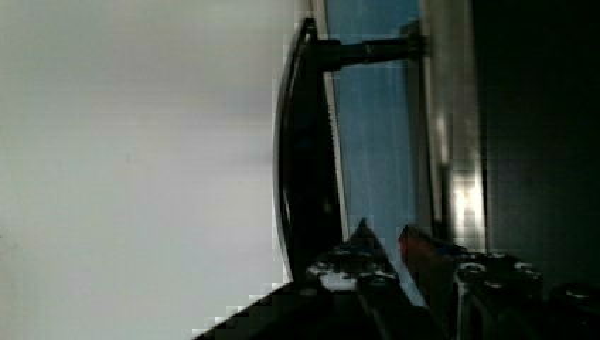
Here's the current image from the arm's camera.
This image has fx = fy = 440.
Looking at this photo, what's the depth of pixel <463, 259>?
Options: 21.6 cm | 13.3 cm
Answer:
13.3 cm
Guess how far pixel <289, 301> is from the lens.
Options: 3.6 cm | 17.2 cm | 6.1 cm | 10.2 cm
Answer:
10.2 cm
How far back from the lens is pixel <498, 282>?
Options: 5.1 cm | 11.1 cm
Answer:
11.1 cm
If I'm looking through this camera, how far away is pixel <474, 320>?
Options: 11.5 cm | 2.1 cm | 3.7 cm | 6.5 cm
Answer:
11.5 cm
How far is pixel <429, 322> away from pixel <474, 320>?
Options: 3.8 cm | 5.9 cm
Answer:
3.8 cm
